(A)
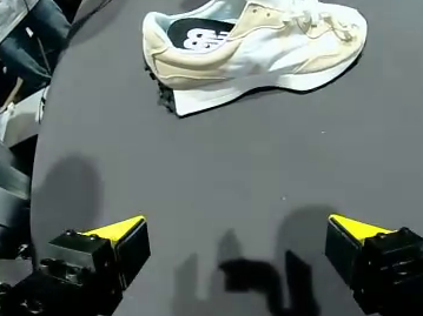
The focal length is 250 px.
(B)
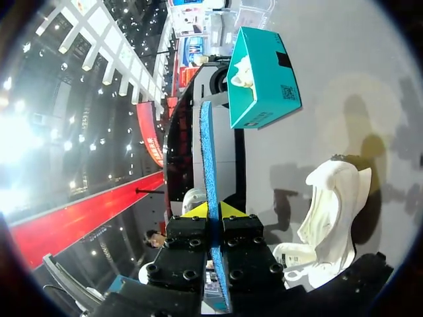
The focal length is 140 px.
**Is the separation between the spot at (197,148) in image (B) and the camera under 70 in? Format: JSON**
{"value": false}

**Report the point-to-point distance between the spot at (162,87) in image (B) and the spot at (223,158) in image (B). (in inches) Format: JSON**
{"value_in": 234.6}

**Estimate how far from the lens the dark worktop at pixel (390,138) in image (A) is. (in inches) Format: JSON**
{"value_in": 9.2}

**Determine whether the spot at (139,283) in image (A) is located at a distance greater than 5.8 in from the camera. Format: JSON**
{"value": true}

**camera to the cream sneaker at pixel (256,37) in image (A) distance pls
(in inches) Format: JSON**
{"value_in": 8.7}

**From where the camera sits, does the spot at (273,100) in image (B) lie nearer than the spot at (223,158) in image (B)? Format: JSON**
{"value": true}

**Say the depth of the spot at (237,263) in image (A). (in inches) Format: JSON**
{"value_in": 8.9}

